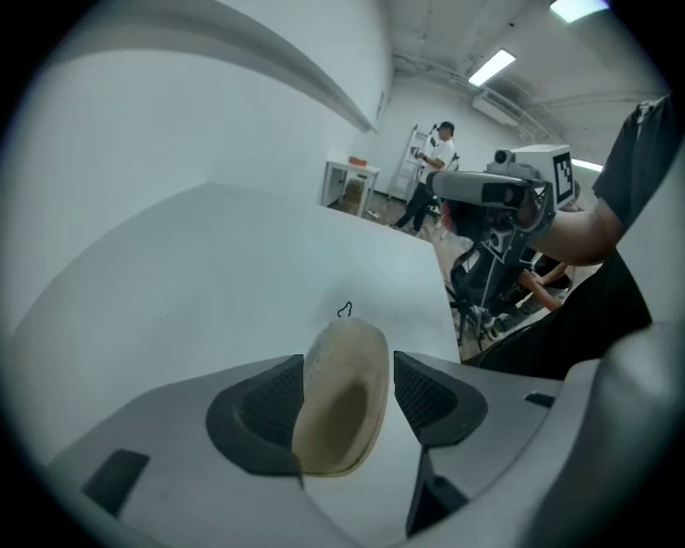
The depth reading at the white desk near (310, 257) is three hundred fifty-five millimetres.
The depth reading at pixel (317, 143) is one thousand four hundred seventy-four millimetres.
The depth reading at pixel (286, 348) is two hundred six millimetres.
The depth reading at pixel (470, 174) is one hundred fifteen millimetres.
